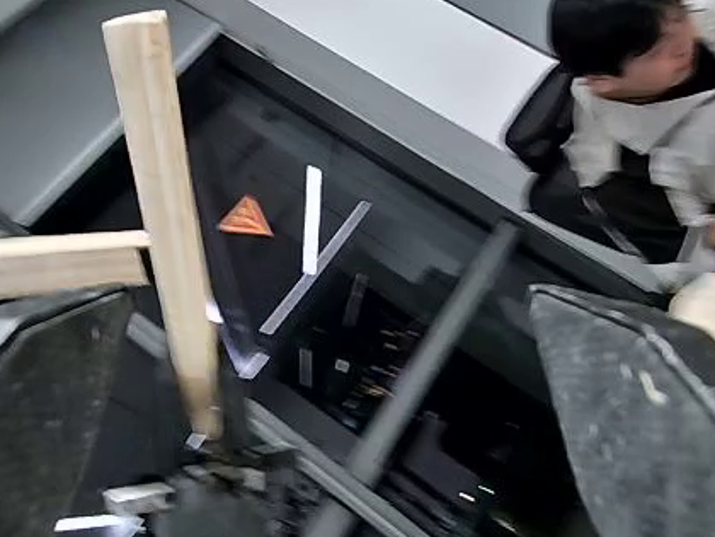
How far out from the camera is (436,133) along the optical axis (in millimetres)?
1750

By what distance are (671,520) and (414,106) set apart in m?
1.766

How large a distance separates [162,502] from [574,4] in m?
0.980

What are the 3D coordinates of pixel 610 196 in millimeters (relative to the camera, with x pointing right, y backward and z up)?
(504, -1066, 144)

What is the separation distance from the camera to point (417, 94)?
1.701 m

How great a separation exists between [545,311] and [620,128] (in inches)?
41.85

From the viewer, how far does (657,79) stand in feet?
3.089

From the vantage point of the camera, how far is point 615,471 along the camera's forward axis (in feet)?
0.241

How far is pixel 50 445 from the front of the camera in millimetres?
70

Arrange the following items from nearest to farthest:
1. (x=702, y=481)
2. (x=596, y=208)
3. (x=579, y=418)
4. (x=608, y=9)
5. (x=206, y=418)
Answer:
(x=702, y=481) < (x=579, y=418) < (x=206, y=418) < (x=608, y=9) < (x=596, y=208)

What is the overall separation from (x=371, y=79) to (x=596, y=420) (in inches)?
70.76

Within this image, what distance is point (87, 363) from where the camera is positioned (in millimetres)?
81

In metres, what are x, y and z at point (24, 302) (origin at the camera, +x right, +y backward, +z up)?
(-0.050, -0.075, -0.005)

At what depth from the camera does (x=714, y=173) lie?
38.94 inches

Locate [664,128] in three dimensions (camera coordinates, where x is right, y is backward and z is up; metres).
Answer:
(0.565, -0.988, 0.258)

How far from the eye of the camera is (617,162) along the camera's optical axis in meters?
1.032

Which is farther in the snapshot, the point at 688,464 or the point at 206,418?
the point at 206,418

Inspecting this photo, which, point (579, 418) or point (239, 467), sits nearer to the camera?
point (579, 418)

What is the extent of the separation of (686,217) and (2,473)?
3.785 feet

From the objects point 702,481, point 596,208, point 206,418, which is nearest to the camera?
point 702,481

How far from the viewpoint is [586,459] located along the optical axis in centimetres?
8.0

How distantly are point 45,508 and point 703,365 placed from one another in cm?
8.6

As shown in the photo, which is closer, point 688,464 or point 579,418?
point 688,464
